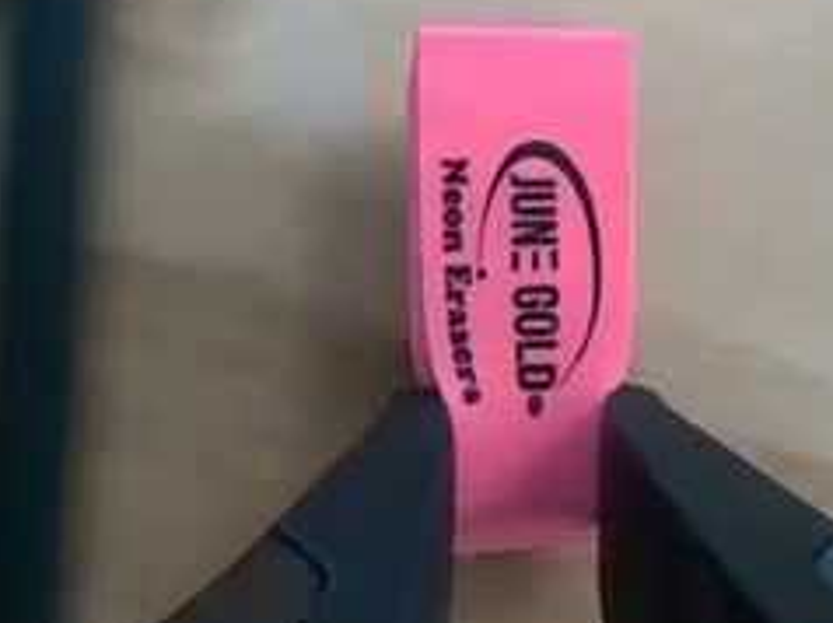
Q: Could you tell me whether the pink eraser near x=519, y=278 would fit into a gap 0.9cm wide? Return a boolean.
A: False
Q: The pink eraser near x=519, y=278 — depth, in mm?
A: 99mm.
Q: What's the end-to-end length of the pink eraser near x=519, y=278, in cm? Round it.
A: 5cm.
